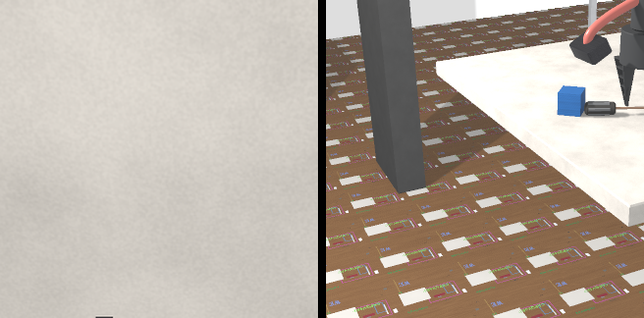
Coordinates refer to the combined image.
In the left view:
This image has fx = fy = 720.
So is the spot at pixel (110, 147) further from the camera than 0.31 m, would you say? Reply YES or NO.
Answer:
NO.
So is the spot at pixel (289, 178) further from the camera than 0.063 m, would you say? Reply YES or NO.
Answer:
YES.
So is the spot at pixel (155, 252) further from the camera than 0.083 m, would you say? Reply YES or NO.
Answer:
YES.
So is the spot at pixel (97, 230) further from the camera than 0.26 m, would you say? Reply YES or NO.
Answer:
NO.
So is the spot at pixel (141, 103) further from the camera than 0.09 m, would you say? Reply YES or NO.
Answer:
YES.
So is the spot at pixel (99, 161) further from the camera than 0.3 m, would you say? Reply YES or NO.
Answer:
NO.
